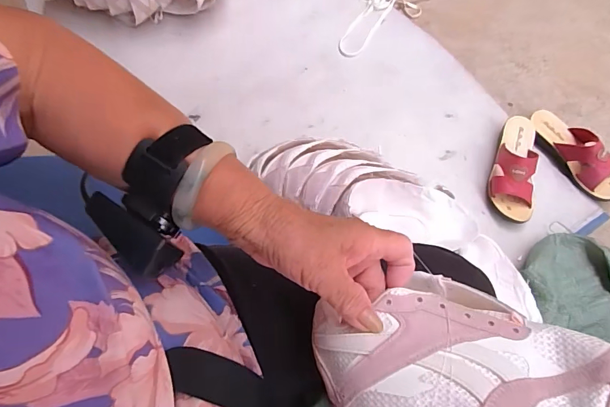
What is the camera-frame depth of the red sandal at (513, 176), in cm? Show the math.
Opposite edges: (518, 115), (507, 219)
Real span across the view ~ 20.9 cm
Span in the image = sqrt((518 - 507)**2 + (219 - 115)**2) = 105 px
Focal length ~ 400 px
Distance from the camera = focal length * real span / span in the image = 400 * 20.9 / 105 = 79.6 cm
